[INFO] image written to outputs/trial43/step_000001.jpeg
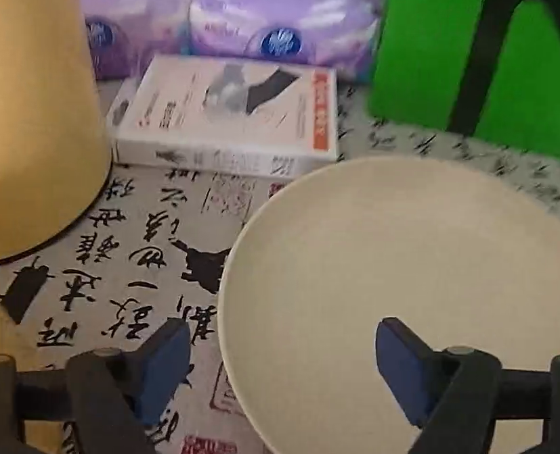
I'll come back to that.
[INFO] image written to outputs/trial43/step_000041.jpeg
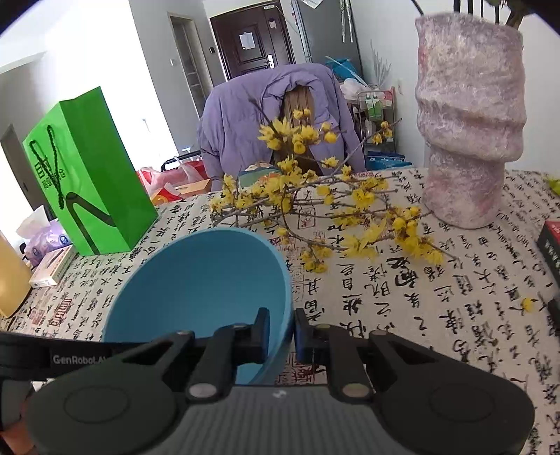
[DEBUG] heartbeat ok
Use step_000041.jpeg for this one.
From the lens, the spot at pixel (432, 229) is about 0.274 metres away.
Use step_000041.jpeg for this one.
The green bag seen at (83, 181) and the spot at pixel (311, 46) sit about 2.771 metres from each other.
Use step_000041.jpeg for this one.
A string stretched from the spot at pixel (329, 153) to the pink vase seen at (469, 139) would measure 0.708 metres.
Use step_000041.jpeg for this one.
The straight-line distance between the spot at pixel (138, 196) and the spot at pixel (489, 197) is 0.530 metres.
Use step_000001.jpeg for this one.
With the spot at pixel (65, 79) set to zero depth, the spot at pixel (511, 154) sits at 0.121 metres.
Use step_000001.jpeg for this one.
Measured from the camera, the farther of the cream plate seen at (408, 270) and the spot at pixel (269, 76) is the spot at pixel (269, 76).
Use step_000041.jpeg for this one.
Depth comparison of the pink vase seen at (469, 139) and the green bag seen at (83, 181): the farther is the green bag.
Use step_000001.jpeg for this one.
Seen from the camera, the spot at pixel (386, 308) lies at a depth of 0.250 metres.
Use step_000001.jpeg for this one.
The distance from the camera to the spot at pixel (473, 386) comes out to 0.083 metres.
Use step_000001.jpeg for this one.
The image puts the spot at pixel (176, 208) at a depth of 0.285 metres.
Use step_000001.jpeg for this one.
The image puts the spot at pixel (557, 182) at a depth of 0.329 metres.
